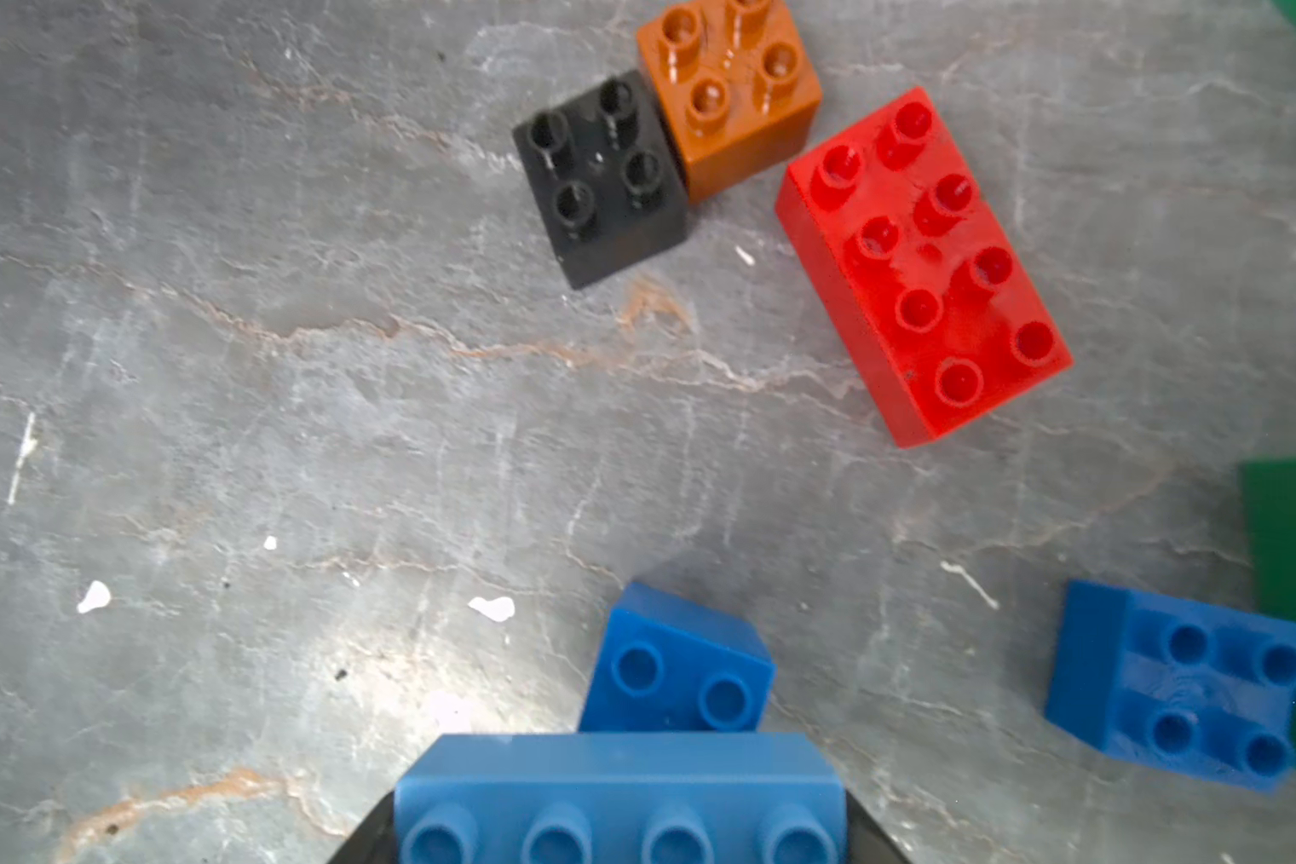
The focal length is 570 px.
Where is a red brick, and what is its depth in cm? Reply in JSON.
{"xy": [922, 265], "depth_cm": 12.0}
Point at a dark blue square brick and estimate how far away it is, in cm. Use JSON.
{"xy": [679, 670], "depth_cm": 10.5}
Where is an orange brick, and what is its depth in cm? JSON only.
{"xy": [730, 77], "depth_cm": 12.5}
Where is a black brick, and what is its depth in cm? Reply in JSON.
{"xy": [602, 175], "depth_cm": 12.8}
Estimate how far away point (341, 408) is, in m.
0.15
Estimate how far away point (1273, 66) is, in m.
0.13
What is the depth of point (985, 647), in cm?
13.5
